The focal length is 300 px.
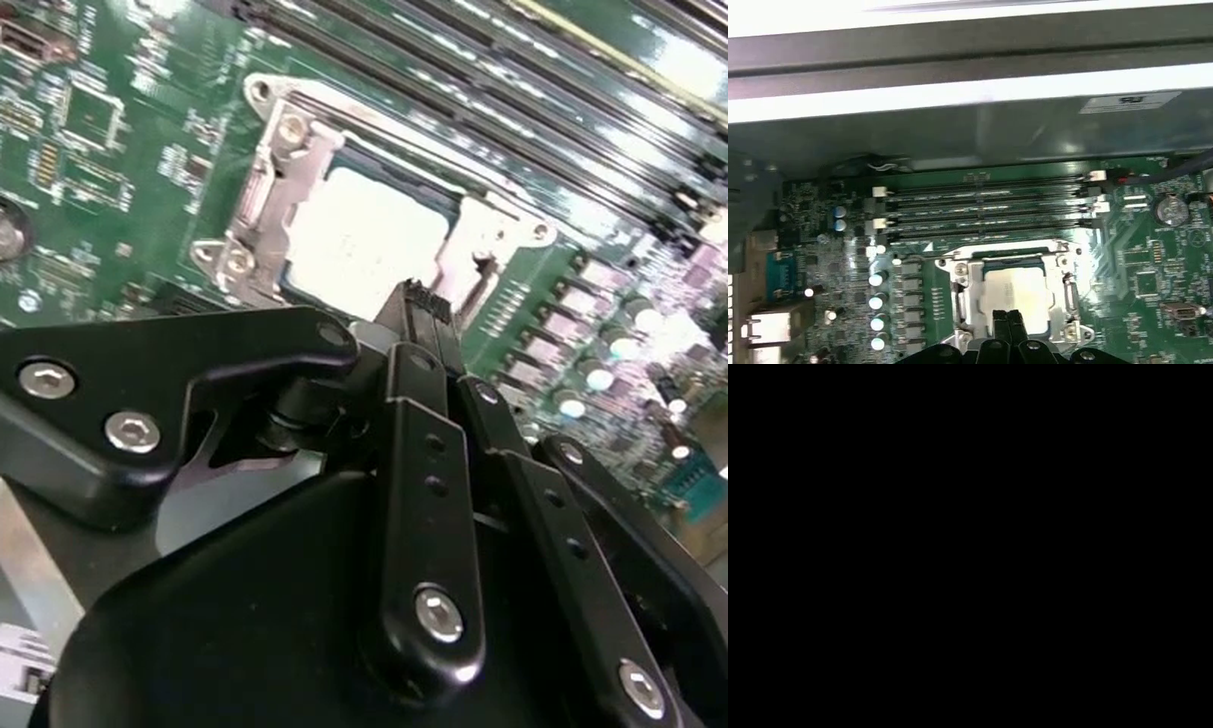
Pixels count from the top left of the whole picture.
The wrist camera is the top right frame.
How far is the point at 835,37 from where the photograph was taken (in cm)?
6.3

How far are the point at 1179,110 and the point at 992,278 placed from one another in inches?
5.46

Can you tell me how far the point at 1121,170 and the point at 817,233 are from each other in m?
0.210

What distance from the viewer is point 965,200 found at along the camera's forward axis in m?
0.209

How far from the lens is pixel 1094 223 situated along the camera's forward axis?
19.1 cm

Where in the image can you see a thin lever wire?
(928,258)

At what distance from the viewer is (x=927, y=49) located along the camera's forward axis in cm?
6.3

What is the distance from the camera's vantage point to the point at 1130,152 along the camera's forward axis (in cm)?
20.8

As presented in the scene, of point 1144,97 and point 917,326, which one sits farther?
point 917,326

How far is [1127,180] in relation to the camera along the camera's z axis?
0.616 feet

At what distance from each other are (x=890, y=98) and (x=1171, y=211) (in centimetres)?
21.2

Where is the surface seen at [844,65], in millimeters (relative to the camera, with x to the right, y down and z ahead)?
(-27, -26, 64)

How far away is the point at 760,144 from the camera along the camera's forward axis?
0.127m

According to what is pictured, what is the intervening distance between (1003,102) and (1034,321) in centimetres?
17.2

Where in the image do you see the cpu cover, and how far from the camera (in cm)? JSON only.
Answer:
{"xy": [964, 294], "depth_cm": 19.8}

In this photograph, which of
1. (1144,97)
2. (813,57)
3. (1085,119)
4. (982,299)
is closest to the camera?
(813,57)

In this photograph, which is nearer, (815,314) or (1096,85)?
(1096,85)

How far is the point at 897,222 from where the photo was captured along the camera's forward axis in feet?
0.675

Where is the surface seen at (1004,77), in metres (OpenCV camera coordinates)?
(0.007, -0.023, 0.064)
